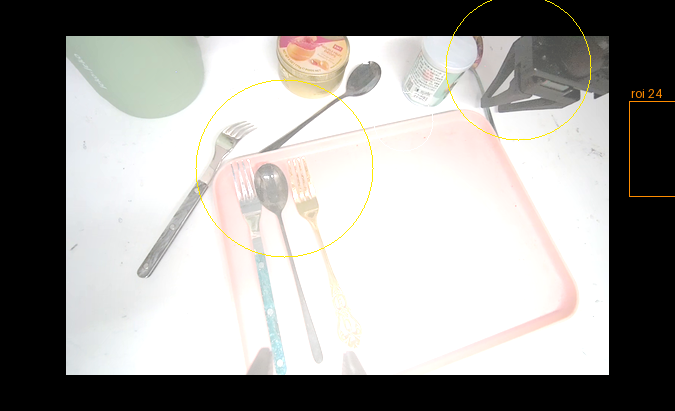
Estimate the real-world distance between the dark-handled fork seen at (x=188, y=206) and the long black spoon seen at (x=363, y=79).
11.0 in
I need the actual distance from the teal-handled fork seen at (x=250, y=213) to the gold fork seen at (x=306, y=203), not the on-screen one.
2.6 in
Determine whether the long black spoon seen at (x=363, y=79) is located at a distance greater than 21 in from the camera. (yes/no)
no
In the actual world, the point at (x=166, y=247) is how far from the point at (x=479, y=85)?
18.9 in
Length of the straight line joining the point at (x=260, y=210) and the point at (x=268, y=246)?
1.6 in
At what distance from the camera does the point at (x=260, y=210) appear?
11.2 in
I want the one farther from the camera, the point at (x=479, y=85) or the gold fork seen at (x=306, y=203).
the point at (x=479, y=85)
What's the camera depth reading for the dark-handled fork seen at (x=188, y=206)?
10.6 in
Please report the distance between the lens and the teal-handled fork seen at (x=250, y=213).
11.1 in
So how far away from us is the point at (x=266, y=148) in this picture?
12.7 in
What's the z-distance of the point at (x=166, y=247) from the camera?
10.1 in
